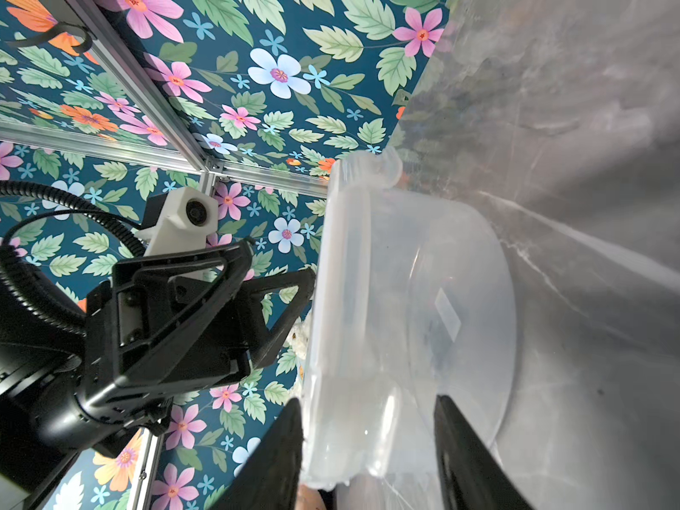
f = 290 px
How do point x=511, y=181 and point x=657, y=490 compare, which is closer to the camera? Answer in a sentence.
In the depth comparison of point x=511, y=181 and point x=657, y=490, the closer one is point x=657, y=490.
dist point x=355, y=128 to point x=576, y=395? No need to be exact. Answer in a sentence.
Going straight from point x=355, y=128 to point x=576, y=395 covers 479 mm.
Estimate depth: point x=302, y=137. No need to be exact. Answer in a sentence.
The estimated depth of point x=302, y=137 from the camera is 555 mm.
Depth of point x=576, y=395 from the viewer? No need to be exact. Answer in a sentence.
Point x=576, y=395 lies at roughly 87 mm from the camera.
